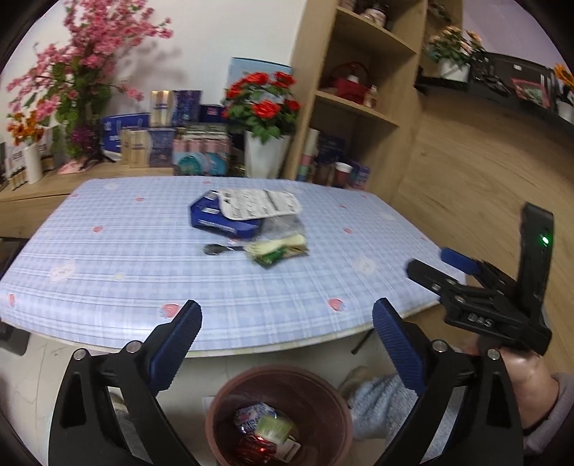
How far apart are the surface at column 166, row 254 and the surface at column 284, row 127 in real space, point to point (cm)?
59 cm
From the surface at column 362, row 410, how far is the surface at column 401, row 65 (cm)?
126 cm
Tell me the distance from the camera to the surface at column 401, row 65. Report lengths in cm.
66 cm
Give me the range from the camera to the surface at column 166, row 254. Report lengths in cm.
36 cm
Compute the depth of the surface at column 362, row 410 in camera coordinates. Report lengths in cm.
36 cm
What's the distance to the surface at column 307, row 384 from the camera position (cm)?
38 cm
